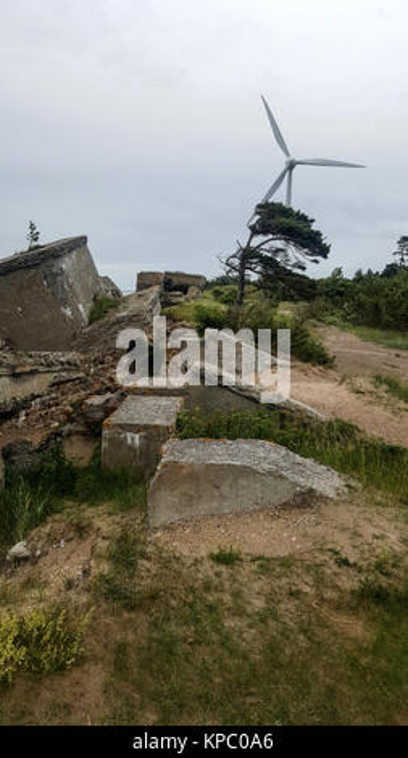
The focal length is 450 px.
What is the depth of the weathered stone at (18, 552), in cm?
400.4
